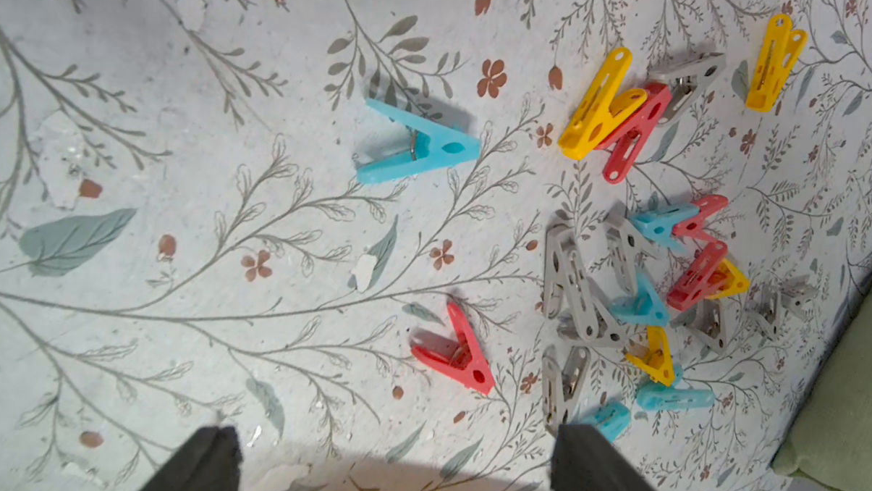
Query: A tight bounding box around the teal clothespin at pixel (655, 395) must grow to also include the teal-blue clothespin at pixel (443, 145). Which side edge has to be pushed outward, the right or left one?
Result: left
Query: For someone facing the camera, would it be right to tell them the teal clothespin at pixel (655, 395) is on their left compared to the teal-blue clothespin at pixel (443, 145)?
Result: yes
